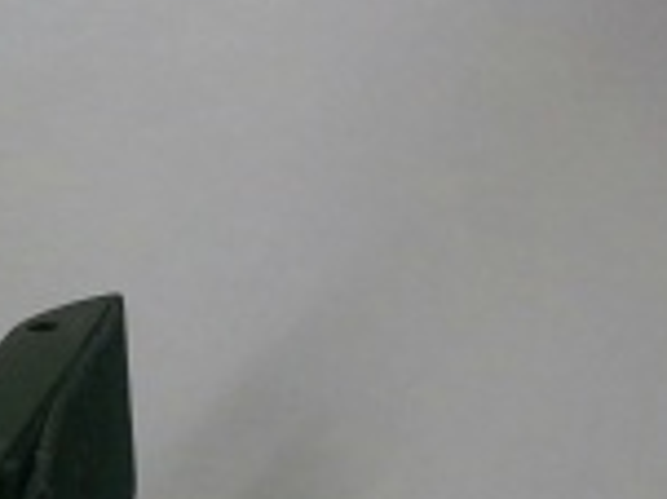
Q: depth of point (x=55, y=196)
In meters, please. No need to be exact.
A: 0.18 m, roughly.
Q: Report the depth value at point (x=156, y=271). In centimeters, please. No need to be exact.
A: Roughly 17 cm.
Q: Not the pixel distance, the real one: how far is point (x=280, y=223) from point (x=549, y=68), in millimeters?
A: ~86 mm
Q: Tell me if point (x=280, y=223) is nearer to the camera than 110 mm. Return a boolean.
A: False
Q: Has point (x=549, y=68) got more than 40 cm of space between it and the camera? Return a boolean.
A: False
